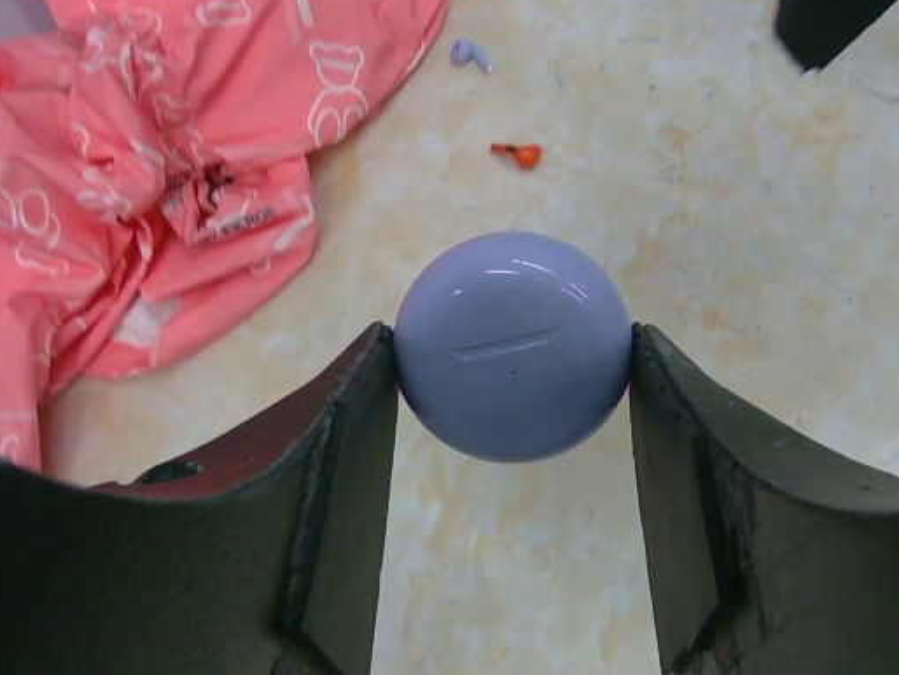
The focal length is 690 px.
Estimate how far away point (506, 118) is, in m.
0.43
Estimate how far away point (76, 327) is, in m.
0.40
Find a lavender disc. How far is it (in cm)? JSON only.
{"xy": [511, 347], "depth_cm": 12.9}
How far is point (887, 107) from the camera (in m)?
0.37
